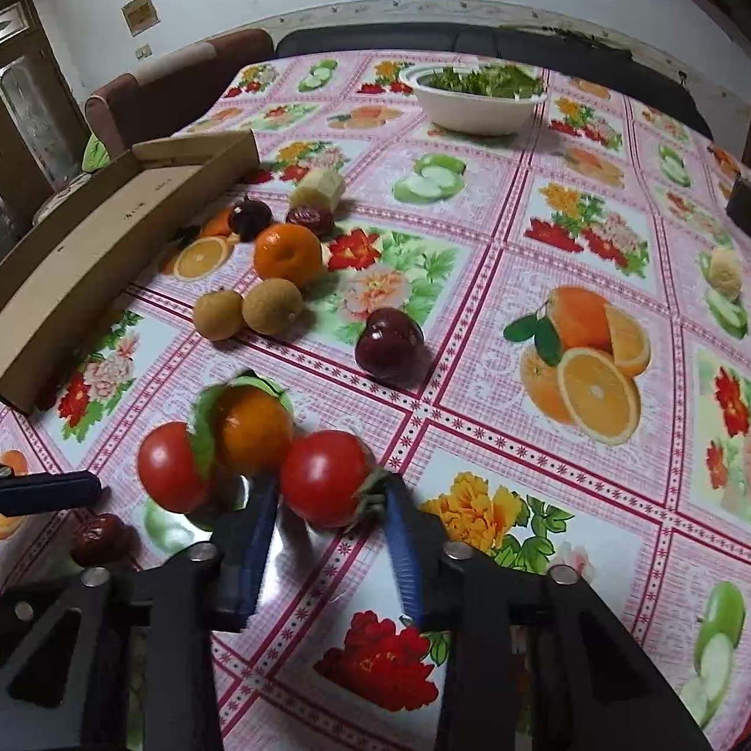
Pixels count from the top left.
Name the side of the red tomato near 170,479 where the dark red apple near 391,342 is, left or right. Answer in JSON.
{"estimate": "right"}

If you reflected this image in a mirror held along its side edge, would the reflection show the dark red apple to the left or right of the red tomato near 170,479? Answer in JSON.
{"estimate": "left"}

